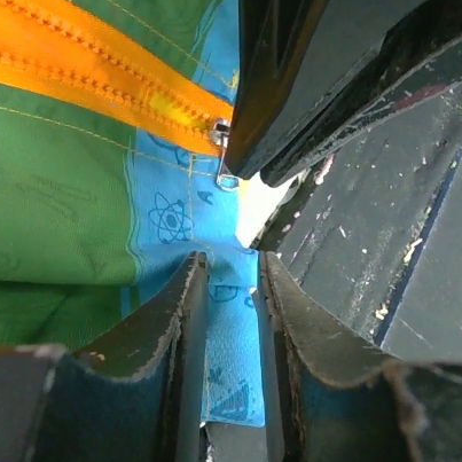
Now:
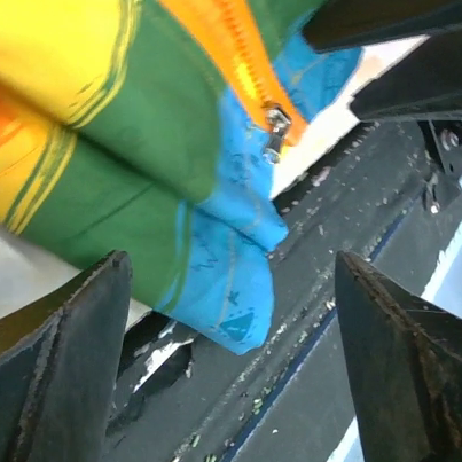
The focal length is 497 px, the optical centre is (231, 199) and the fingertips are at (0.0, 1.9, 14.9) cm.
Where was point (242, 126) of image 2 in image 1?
[177, 166]
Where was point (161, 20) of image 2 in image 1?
[7, 104]
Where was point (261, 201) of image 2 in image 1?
[220, 245]
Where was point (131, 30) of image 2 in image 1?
out of view
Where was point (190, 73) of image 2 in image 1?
[69, 147]
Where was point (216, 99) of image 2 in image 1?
[123, 155]
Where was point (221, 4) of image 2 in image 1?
[86, 47]
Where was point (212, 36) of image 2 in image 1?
[90, 88]
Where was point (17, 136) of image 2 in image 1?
out of view
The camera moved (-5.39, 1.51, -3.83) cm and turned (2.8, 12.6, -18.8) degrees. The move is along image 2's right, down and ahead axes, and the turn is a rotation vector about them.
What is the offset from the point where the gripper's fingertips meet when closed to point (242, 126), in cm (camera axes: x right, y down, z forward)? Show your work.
Match in image 1: (177, 166)
Lens distortion: small
Corrected for the turn = (177, 166) rotated by (-2.8, -12.6, 18.8) degrees = (75, 154)
Disparity in x = 75 − 242 = -167 px
Pixels from centre = 75 − 231 = -156 px
Depth = (focal length × move right − pixels from centre × move ahead) ÷ disparity = (497 × (-5.39) − (-156) × (-3.83)) ÷ (-167) = (-2678.83 − 597.48) ÷ (-167) = -3276.31 ÷ (-167) = 19.6 cm
Right of the camera = (x − centre x) × depth ÷ focal length = (242 − 231) × 19.6 ÷ 497 = 0.4 cm
Down from the camera = (y − centre y) × depth ÷ focal length = (126 − 199) × 19.6 ÷ 497 = -2.9 cm
From the fingertips = (right, down, depth) − fingertips = (0.4, -2.9, 19.6) − (0.0, 1.9, 14.9) = (0.4, -4.8, 4.7) cm
Between the fingers? no
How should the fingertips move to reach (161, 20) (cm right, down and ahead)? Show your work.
Match in image 1: (7, 104)
Lens distortion: small
Corrected for the turn = (7, 104) rotated by (-2.8, -12.6, 18.8) degrees = (-89, 25)
Disparity in x = -89 − 161 = -250 px
Pixels from centre = -89 − 231 = -320 px
Depth = (focal length × move right − pixels from centre × move ahead) ÷ disparity = (497 × (-5.39) − (-320) × (-3.83)) ÷ (-250) = (-2678.83 − 1225.6) ÷ (-250) = -3904.43 ÷ (-250) = 15.6 cm
Right of the camera = (x − centre x) × depth ÷ focal length = (161 − 231) × 15.6 ÷ 497 = -2.2 cm
Down from the camera = (y − centre y) × depth ÷ focal length = (20 − 199) × 15.6 ÷ 497 = -5.6 cm
From the fingertips = (right, down, depth) − fingertips = (-2.2, -5.6, 15.6) − (0.0, 1.9, 14.9) = (-2.2, -7.5, 0.7) cm
Between the fingers? no
